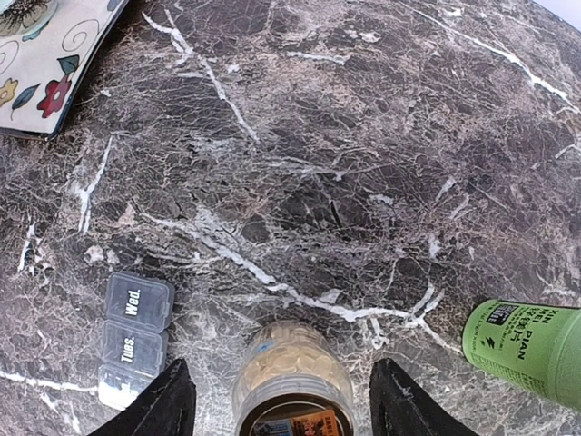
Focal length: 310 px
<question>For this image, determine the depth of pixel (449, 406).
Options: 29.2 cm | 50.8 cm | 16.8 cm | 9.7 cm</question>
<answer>16.8 cm</answer>
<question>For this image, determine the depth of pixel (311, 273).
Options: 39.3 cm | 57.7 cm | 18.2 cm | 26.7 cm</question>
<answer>18.2 cm</answer>
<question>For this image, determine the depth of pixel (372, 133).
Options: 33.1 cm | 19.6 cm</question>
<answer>19.6 cm</answer>
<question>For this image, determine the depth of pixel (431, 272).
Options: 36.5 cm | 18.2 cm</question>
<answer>18.2 cm</answer>
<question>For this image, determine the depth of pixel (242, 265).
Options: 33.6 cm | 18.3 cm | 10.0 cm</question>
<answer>18.3 cm</answer>
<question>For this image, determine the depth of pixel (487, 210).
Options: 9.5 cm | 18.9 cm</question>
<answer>18.9 cm</answer>
